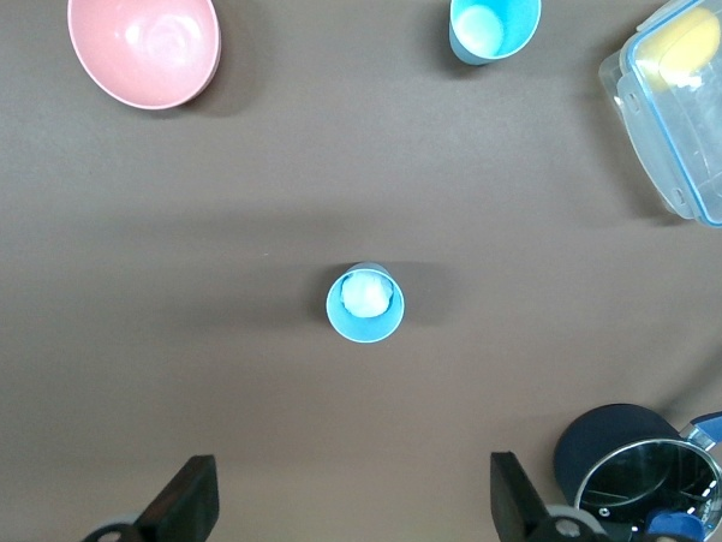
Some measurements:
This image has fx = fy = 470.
<question>lateral delta fingertips to the bright-blue cup at column 488, row 29
Give it in millimeters. Number only. Count right as positive.</question>
<answer>115</answer>
<question>Advance the TCP 100 millimeters along its approach direction: would it remain short of the bright-blue cup at column 488, row 29? Yes or no?</question>
<answer>yes</answer>
<question>Using the camera on the wrist, should the hand be nudged up or down to point right at the bright-blue cup at column 488, row 29?</question>
<answer>up</answer>
